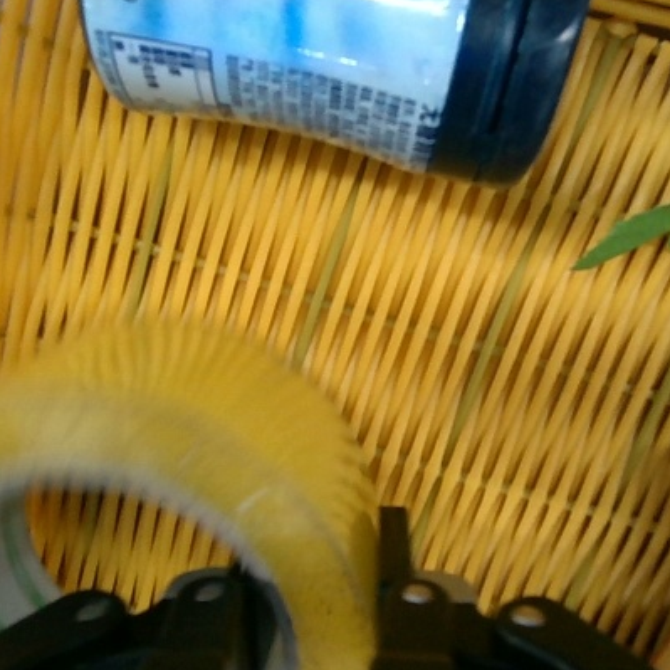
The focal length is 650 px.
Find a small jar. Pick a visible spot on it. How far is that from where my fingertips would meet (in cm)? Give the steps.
Where the fingertips would meet: at (335, 546), depth ≈ 16.4 cm
Small jar: at (324, 20), depth ≈ 9.9 cm
Forward = object depth − fingertip depth = 9.9 − 16.4 = -6.5 cm
Right of the fingertips ≈ 0.3 cm
Down from the fingertips ≈ -10.4 cm
Distance = √(forward² + right² + down²) = √((-6.5)² + 0.3² + (-10.4)²) = 12.3 cm
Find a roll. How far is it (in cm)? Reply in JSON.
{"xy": [115, 474], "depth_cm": 11.3}
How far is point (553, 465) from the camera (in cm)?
16.3
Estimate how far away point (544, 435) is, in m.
0.162
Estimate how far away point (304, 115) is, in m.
0.112
